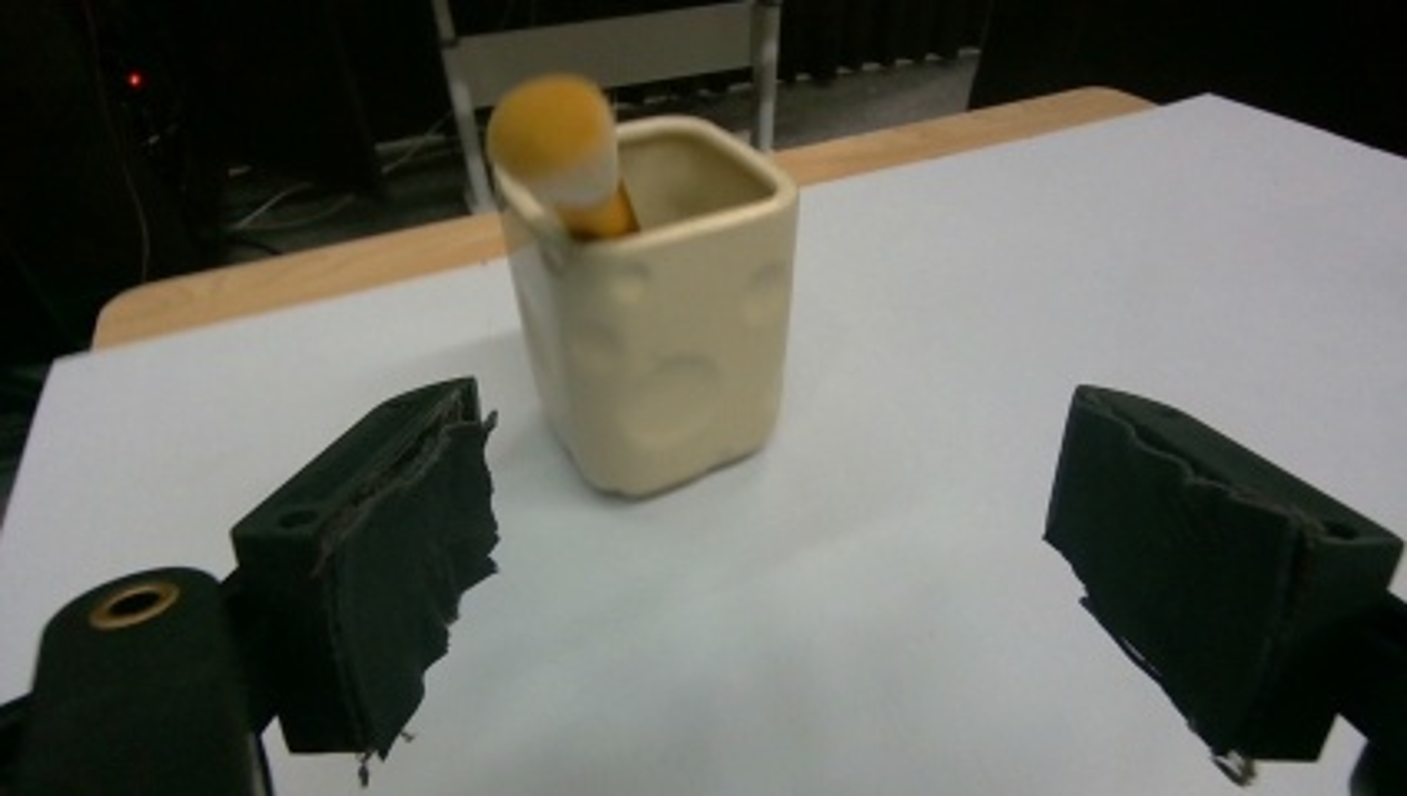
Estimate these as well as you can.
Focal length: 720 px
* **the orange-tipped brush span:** 1.5 in
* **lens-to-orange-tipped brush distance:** 6.1 in
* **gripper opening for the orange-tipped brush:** 1.1 in
